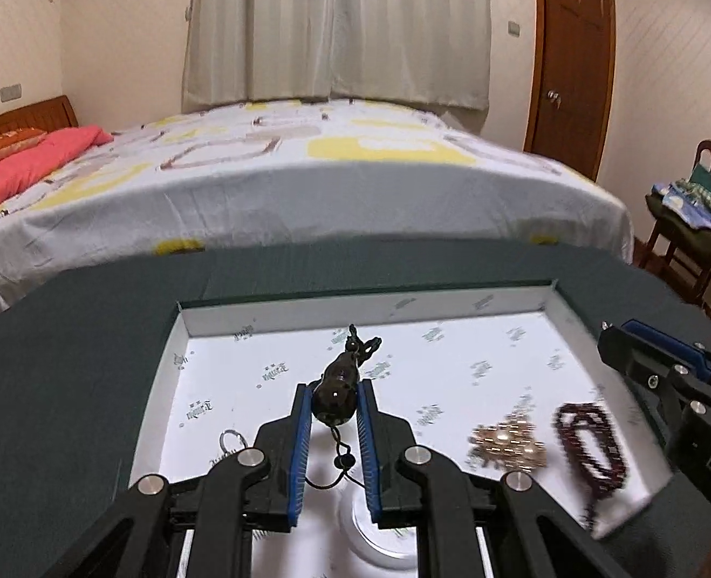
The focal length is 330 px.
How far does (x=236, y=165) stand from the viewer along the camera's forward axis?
42.3cm

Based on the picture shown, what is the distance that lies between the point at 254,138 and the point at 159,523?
0.707 meters

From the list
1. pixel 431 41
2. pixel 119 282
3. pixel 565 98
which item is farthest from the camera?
pixel 565 98

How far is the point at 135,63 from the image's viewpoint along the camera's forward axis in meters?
1.206

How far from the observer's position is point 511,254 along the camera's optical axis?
16.34 inches

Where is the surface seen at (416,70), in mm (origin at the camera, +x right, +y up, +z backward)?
(334, 1150, -1441)

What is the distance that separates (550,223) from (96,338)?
635 mm

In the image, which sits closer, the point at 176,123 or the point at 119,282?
the point at 119,282

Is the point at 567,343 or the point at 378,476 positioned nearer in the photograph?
the point at 378,476

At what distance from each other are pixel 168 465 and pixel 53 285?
1.251ft

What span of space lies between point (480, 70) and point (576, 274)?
66.62 inches

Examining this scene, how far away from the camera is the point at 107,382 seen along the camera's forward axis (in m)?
0.200

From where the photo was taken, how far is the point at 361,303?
0.249 meters

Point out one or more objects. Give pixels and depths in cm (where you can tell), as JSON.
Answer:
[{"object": "tray", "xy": [555, 307], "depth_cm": 26.6}, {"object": "dark gourd pendant", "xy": [337, 389], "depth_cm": 11.6}, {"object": "white bangle", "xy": [374, 535]}, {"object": "beaded bracelet", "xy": [593, 446]}]

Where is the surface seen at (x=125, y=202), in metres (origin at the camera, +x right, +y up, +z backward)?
(-0.332, 0.133, -0.386)

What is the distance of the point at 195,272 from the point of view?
35.1cm

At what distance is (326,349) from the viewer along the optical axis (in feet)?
0.781

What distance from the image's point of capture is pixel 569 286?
0.350 meters
